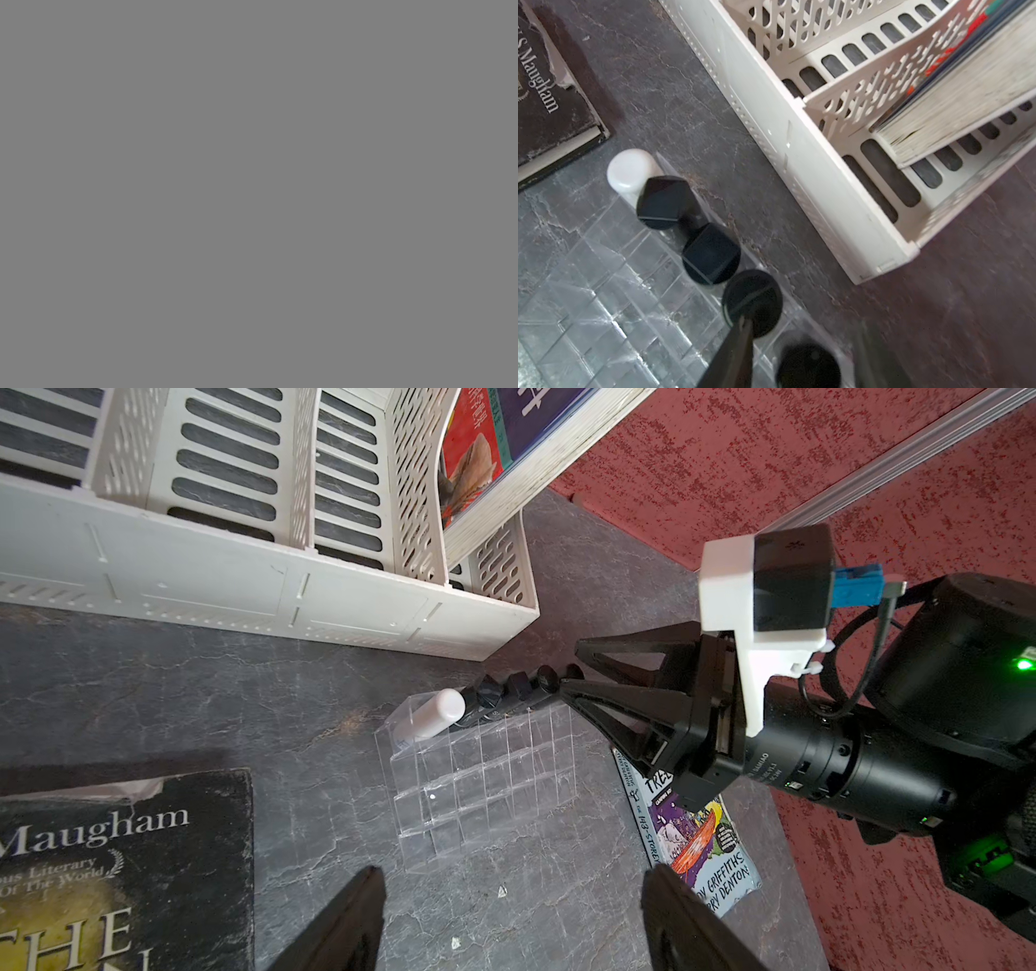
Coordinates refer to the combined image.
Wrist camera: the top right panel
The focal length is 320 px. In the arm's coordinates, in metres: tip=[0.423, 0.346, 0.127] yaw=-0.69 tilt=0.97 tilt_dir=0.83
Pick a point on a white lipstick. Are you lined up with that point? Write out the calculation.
White lipstick: pixel (632, 171)
Going straight down, the gripper lands at: (784, 344)
Error right in the image ≈ -0.066 m
Error up in the image ≈ 0.055 m
Image right, in the arm's axes = (cos(yaw), sin(yaw)) = (cos(-0.69), sin(-0.69)) = (0.771, -0.637)
Image up, in the arm's axes = (-sin(yaw), cos(yaw)) = (0.637, 0.771)
Move = error right * image right + error up * image up = -0.066 * (0.771, -0.637) + 0.055 * (0.637, 0.771) = (-0.016, 0.084) m
Goal = tip + move = (0.423, 0.346) + (-0.016, 0.084) = (0.407, 0.430) m
Length of the move = sqrt((-0.016)^2 + 0.084^2) = 0.086 m
Lined up (within 0.02 m)? 0.086 >= 0.02, so no
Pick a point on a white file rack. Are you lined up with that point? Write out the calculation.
White file rack: pixel (792, 155)
Going straight down, the gripper lands at: (784, 344)
Error right in the image ≈ 0.000 m
Error up in the image ≈ 0.089 m
Image right, in the arm's axes = (cos(yaw), sin(yaw)) = (cos(-0.69), sin(-0.69)) = (0.771, -0.637)
Image up, in the arm's axes = (-sin(yaw), cos(yaw)) = (0.637, 0.771)
Move = error right * image right + error up * image up = 0.000 * (0.771, -0.637) + 0.089 * (0.637, 0.771) = (0.057, 0.069) m
Goal = tip + move = (0.423, 0.346) + (0.057, 0.069) = (0.480, 0.415) m
Length of the move = sqrt(0.057^2 + 0.069^2) = 0.089 m
Lined up (within 0.02 m)? 0.089 >= 0.02, so no
